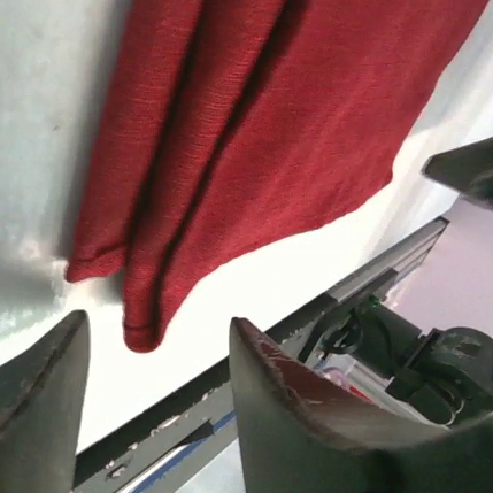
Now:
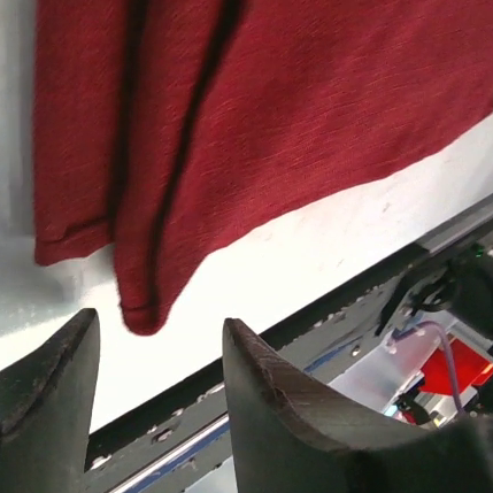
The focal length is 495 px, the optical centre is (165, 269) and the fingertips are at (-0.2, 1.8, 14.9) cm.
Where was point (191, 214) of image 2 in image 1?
[194, 243]
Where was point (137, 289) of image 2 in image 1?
[142, 308]
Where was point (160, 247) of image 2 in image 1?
[167, 271]
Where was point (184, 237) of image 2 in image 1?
[185, 263]
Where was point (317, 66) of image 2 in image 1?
[291, 130]
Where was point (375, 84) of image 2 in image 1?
[319, 150]
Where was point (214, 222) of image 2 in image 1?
[207, 252]
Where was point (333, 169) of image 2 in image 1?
[283, 218]
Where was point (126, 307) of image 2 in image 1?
[129, 326]
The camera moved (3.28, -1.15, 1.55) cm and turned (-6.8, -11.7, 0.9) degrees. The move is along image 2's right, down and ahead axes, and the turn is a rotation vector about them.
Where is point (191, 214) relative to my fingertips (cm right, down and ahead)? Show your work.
Same point in image 1: (194, 243)
Lens distortion: small
Without the rotation = (194, 243) rotated by (6.8, 11.7, -0.9) degrees = (298, 180)
Disparity in x = 298 - 191 = 107 px
Pixels from centre = 298 - 165 = 133 px
Depth = (focal length * move right - pixels from centre * move ahead) / disparity = (495 * 3.28 - 133 * 1.55) / 107 = (1623.6 - 206.15) / 107 = 1417.45 / 107 = 13.2 cm
Right of the camera = (x - centre x) * depth / focal length = (191 - 165) * 13.2 / 495 = 0.7 cm
Down from the camera = (y - centre y) * depth / focal length = (214 - 269) * 13.2 / 495 = -1.5 cm
Offset = (right, down, depth) - fingertips = (0.7, -1.5, 13.2) - (-0.2, 1.8, 14.9) = (0.9, -3.3, -1.7) cm
Between the fingers? no
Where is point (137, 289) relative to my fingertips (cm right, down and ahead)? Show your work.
Same point in image 1: (142, 308)
Lens distortion: small
Without the rotation = (142, 308) rotated by (6.8, 11.7, -0.9) degrees = (244, 249)
Disparity in x = 244 - 137 = 107 px
Pixels from centre = 244 - 165 = 79 px
Depth = (focal length * move right - pixels from centre * move ahead) / disparity = (495 * 3.28 - 79 * 1.55) / 107 = (1623.6 - 122.45) / 107 = 1501.15 / 107 = 14.0 cm
Right of the camera = (x - centre x) * depth / focal length = (137 - 165) * 14.0 / 495 = -0.8 cm
Down from the camera = (y - centre y) * depth / focal length = (289 - 269) * 14.0 / 495 = 0.6 cm
Offset = (right, down, depth) - fingertips = (-0.8, 0.6, 14.0) - (-0.2, 1.8, 14.9) = (-0.6, -1.2, -0.9) cm
Between the fingers? maybe
